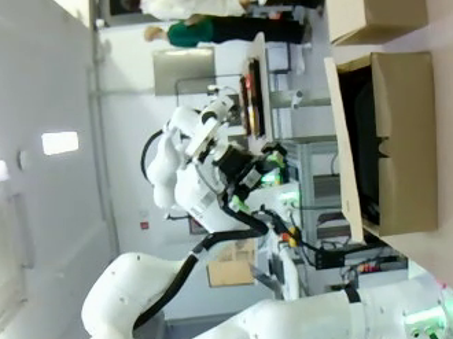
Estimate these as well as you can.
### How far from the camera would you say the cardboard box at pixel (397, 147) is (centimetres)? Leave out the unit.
63.1

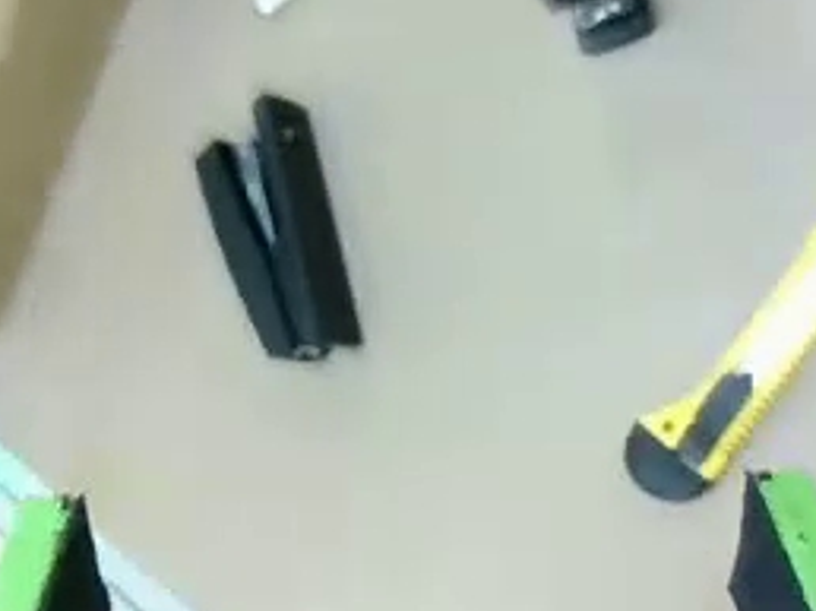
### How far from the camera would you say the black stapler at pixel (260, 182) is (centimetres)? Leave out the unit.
52.9

